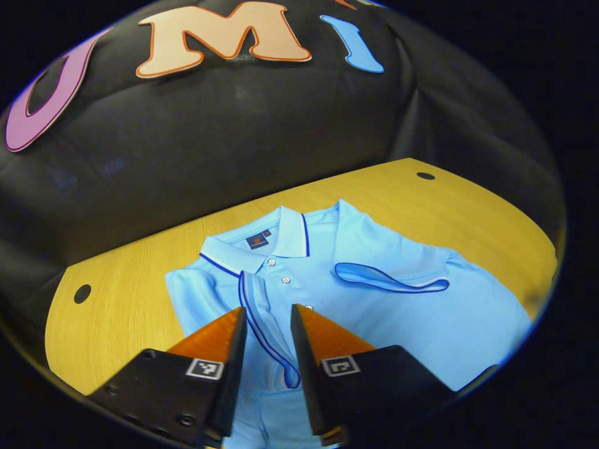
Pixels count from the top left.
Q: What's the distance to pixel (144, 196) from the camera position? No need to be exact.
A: 11 in, roughly.
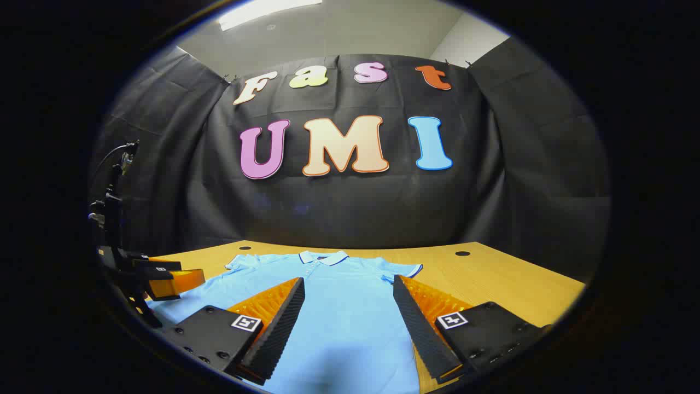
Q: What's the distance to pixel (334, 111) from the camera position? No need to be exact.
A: 28 in, roughly.
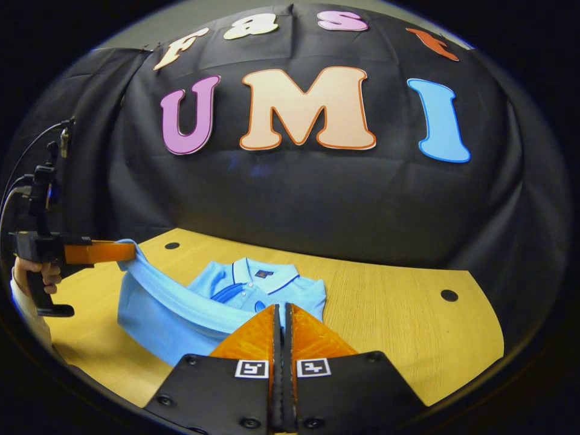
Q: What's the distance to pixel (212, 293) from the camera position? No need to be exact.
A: 15 in, roughly.
